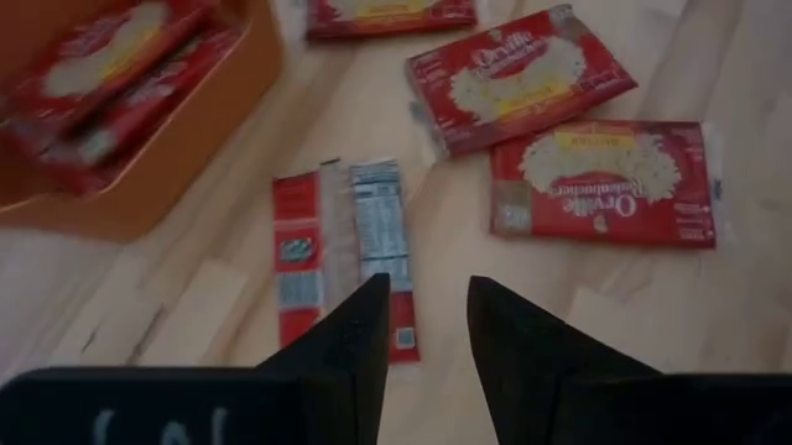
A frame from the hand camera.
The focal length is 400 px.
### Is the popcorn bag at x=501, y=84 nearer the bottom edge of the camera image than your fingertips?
No.

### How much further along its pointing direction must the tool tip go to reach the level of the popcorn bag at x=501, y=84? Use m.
0.259 meters.

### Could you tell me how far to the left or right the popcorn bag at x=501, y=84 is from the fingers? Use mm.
Right 75 millimeters.

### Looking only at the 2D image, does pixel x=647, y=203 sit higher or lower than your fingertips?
Higher.

